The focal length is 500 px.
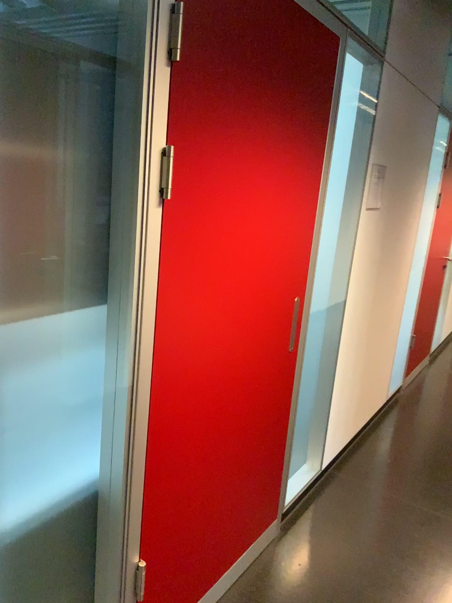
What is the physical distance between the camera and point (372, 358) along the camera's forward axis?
10.6 ft

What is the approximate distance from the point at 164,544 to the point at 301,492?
1256 mm

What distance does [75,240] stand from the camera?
113 cm

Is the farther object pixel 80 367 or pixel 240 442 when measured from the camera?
pixel 240 442

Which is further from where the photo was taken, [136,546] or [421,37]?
[421,37]

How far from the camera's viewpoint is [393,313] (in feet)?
11.2

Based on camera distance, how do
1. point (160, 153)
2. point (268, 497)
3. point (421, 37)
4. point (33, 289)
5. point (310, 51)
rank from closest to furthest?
point (33, 289) → point (160, 153) → point (310, 51) → point (268, 497) → point (421, 37)

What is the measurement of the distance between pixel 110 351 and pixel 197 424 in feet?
1.48

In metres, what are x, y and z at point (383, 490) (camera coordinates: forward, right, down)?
(2.73, 0.86, 1.06)

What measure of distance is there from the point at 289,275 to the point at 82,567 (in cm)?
116

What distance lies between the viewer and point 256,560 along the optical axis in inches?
83.8

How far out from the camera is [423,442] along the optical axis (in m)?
3.31

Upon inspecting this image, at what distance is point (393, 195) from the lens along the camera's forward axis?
2.85 meters

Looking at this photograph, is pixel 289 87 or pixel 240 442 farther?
pixel 240 442

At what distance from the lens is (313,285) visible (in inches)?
87.8

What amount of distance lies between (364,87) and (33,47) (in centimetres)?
178

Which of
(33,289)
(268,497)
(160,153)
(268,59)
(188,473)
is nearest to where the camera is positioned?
(33,289)

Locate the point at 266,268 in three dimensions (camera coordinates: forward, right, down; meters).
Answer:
(1.73, 0.14, -0.09)

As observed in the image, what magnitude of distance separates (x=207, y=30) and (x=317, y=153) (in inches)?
31.0

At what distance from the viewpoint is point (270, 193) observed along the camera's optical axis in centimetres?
164

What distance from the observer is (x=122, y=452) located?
129 cm

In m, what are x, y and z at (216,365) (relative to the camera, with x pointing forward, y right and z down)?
(1.58, -0.03, 0.22)

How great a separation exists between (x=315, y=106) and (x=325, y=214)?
0.60m
